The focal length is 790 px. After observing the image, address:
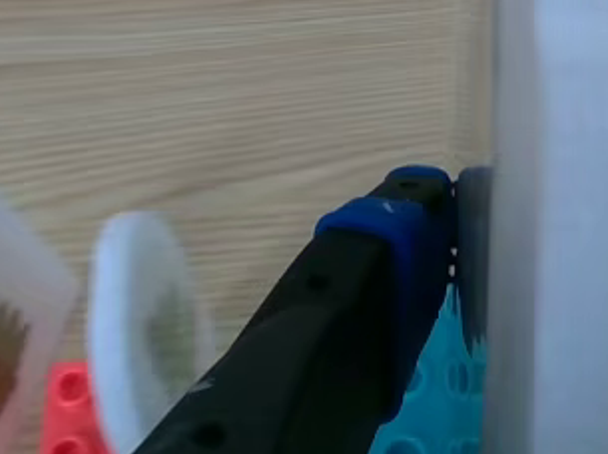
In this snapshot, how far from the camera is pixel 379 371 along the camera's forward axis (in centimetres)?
13.2

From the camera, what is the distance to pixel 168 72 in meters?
0.268

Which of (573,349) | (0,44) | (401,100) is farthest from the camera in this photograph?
(0,44)

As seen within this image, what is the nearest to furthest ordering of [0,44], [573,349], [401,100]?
[573,349] → [401,100] → [0,44]

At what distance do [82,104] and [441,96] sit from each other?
0.385 feet

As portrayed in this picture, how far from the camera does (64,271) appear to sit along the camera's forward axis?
0.230 meters

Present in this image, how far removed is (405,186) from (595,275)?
8.2 cm

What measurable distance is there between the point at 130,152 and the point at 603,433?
7.96 inches

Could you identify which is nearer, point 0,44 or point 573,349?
point 573,349

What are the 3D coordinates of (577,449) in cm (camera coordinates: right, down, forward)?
(2.7, 2.2, 7.6)

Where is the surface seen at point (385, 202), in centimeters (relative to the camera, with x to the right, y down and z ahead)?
(1.5, -0.5, 14.1)

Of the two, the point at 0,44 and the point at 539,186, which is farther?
the point at 0,44

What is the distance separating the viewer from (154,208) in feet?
0.800

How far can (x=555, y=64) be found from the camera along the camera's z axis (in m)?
0.069

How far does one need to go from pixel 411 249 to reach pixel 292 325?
0.037 meters

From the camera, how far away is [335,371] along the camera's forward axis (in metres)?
0.108

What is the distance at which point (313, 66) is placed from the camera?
266 millimetres

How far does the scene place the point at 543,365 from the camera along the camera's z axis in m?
0.076

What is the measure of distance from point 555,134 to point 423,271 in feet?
0.233

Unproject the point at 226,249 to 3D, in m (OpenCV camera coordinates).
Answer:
(-0.022, 0.006, 0.235)

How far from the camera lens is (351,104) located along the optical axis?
0.257 meters

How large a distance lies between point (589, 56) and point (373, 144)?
18.2 cm
